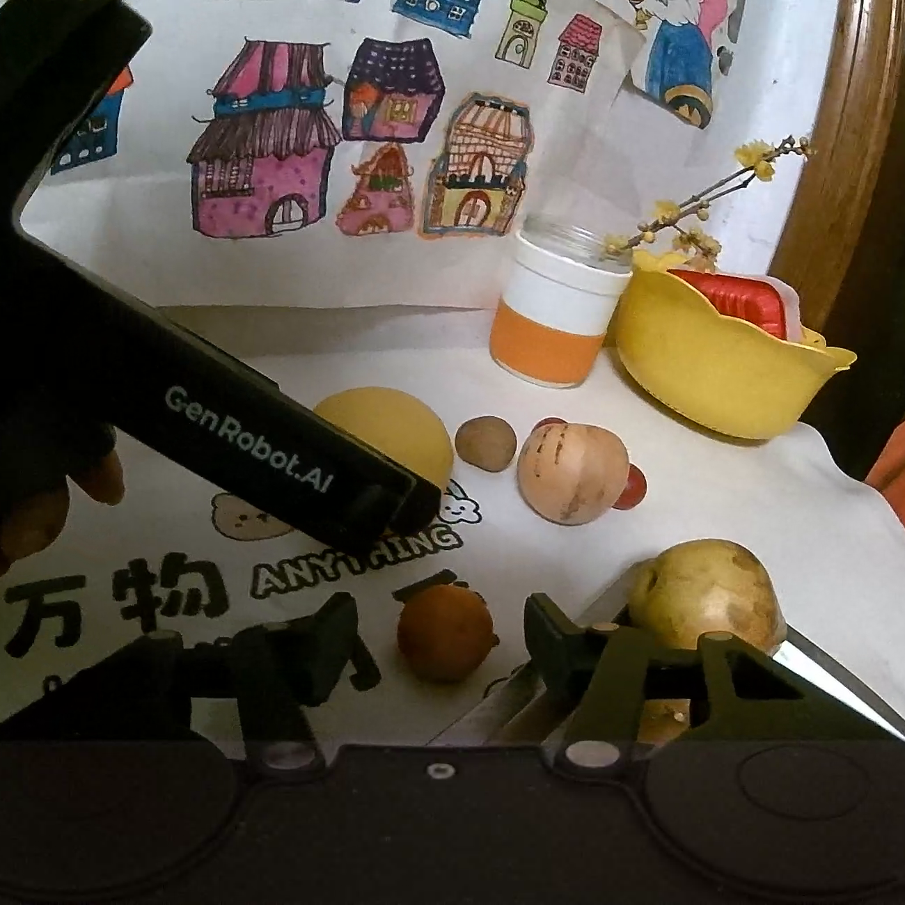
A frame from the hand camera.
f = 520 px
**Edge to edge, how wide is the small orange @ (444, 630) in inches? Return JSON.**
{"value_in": 1.2}

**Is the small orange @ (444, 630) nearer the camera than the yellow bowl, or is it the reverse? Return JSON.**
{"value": "small orange"}

